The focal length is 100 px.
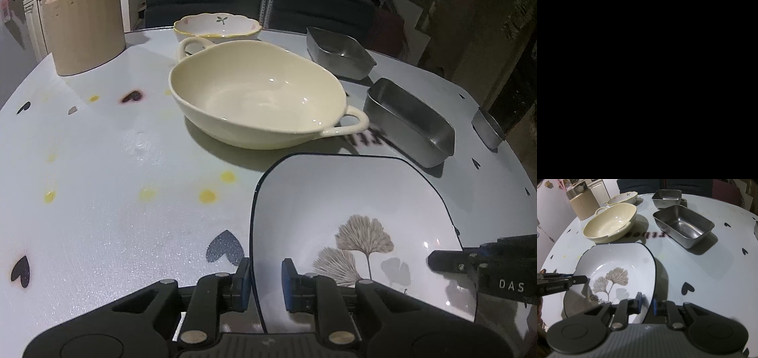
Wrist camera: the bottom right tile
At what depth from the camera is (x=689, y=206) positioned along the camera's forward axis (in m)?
0.31

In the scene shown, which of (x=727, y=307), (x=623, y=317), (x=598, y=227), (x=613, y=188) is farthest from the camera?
(x=613, y=188)

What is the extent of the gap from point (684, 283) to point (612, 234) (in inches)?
7.17

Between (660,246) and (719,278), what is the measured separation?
0.15m

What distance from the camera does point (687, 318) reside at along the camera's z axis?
68 mm

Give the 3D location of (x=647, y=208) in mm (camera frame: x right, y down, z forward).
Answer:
(3, -249, 341)

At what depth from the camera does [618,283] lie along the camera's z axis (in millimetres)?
197

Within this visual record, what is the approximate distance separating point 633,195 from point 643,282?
0.45 m

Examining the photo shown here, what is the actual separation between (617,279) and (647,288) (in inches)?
3.02

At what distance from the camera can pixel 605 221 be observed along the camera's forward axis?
310 millimetres

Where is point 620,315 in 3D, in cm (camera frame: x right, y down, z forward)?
(-1.9, 3.1, 6.7)

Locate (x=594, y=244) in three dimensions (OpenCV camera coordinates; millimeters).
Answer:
(-168, -89, 289)

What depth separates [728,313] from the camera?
0.436ft

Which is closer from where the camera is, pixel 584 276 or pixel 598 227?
pixel 584 276

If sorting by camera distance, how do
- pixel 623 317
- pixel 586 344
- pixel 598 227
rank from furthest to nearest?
pixel 598 227 → pixel 623 317 → pixel 586 344

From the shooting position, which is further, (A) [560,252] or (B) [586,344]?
(A) [560,252]

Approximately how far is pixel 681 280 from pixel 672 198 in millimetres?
374

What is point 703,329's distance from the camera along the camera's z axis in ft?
0.15

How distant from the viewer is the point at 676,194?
32.6 centimetres

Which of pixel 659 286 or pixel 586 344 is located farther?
pixel 659 286

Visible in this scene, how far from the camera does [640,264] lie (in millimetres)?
185

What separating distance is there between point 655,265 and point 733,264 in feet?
0.62

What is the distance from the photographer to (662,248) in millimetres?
229
